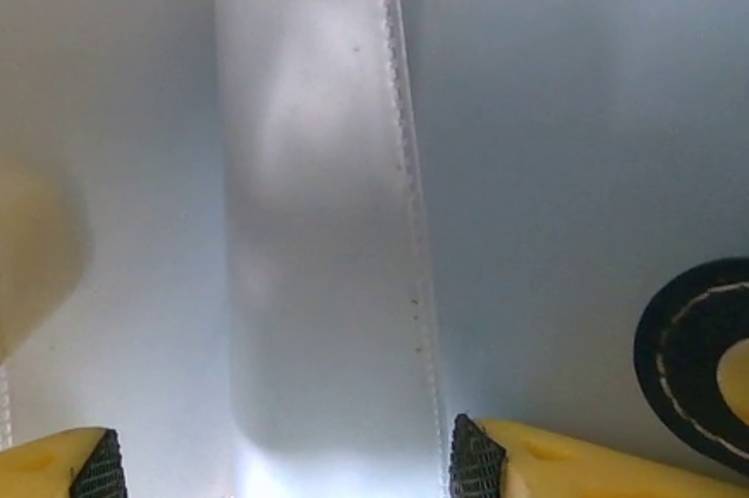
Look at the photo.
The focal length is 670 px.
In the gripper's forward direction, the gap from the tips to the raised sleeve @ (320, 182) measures 27 millimetres.
